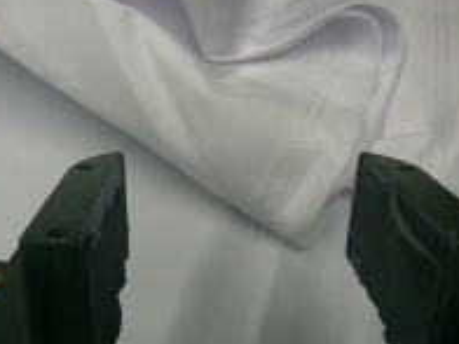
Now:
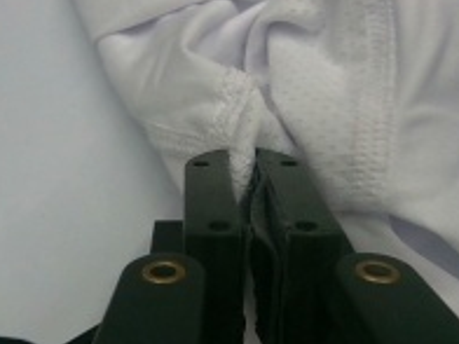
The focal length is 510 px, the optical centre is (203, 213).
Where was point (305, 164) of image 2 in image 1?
moved
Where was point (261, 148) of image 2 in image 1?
moved
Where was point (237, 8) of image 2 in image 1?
out of view
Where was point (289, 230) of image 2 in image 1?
on the gripper
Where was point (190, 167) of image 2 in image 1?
on the gripper
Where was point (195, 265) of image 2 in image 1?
on the gripper
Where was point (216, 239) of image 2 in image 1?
on the gripper
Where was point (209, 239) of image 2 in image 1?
on the gripper
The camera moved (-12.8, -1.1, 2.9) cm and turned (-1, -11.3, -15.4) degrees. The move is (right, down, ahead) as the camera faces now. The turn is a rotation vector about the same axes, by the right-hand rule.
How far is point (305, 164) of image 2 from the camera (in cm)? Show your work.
Match in image 1: it moved, so can't triangulate
Estimated depth ≈ 9.9 cm
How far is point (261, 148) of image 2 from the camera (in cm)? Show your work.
Match in image 1: it moved, so can't triangulate
Estimated depth ≈ 10.3 cm
